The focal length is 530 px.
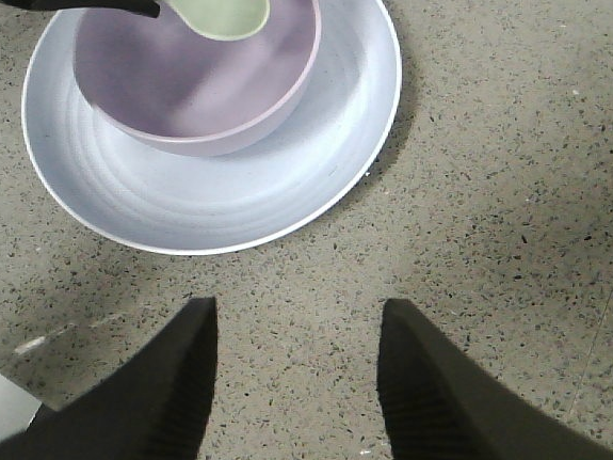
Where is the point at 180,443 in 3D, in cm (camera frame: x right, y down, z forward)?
(-2.1, 3.6, 9.1)

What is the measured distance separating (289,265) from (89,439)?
21.9 centimetres

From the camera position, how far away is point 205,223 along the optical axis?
0.286 meters

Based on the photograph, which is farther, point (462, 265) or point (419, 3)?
point (419, 3)

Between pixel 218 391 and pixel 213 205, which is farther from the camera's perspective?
pixel 213 205

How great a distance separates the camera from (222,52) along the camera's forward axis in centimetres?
32.8

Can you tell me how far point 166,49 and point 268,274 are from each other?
0.158m

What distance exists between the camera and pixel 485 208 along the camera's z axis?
0.290m

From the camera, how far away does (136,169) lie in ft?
0.994

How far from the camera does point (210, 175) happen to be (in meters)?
0.302

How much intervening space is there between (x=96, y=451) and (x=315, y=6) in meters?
0.259

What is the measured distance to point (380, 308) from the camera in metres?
0.273

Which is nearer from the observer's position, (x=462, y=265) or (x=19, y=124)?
(x=462, y=265)

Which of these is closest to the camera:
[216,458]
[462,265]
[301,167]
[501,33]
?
[216,458]

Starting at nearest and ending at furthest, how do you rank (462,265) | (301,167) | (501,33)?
1. (462,265)
2. (301,167)
3. (501,33)

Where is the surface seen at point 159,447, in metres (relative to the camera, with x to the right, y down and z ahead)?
(-0.021, 0.031, 0.076)

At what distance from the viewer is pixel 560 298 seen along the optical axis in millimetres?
271

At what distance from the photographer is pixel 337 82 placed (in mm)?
318

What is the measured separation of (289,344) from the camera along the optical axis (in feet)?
0.883

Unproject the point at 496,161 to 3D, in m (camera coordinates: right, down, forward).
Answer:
(0.108, -0.039, 0.299)

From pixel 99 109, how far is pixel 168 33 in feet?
0.294

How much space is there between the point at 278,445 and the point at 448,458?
0.190m

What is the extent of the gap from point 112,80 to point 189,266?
0.372 ft
